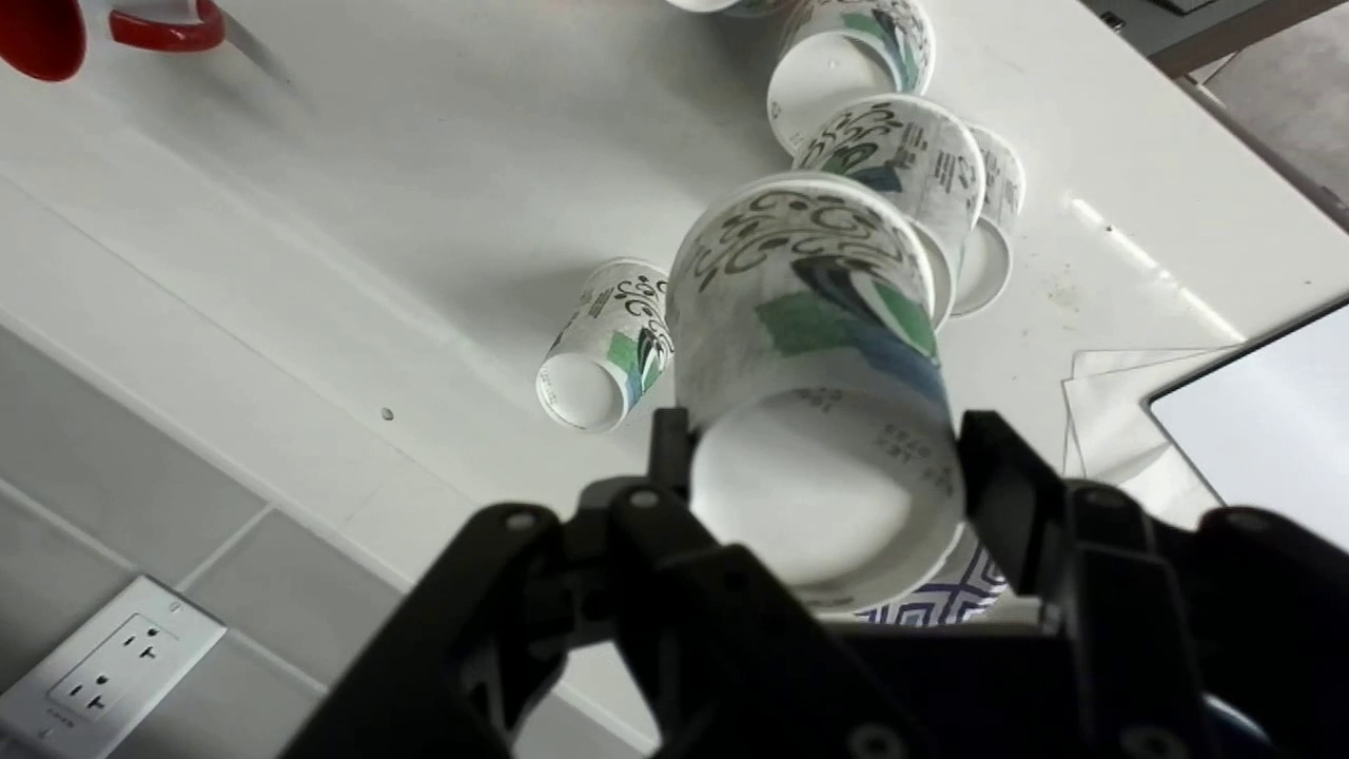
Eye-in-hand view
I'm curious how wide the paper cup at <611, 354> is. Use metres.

0.067

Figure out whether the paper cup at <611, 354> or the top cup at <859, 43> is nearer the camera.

top cup

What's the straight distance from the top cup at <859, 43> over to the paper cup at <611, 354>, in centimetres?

21.8

